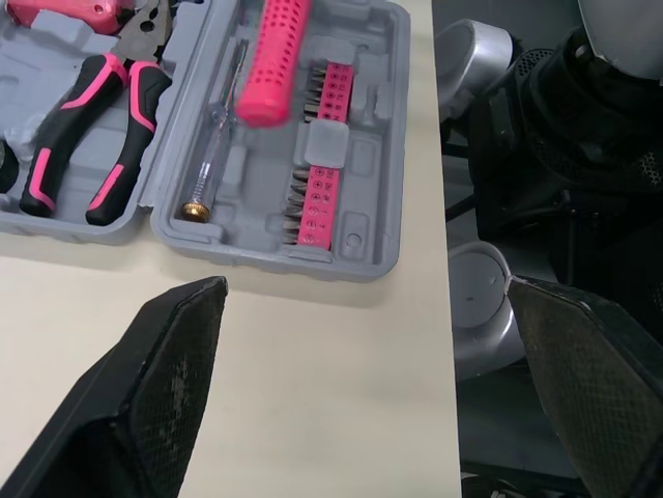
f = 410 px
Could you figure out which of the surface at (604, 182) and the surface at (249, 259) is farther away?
the surface at (604, 182)
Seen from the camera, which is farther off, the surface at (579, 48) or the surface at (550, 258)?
the surface at (550, 258)
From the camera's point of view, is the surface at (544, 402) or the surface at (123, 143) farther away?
the surface at (123, 143)
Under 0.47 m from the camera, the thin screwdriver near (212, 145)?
yes
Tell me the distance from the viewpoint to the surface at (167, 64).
approx. 0.236 m
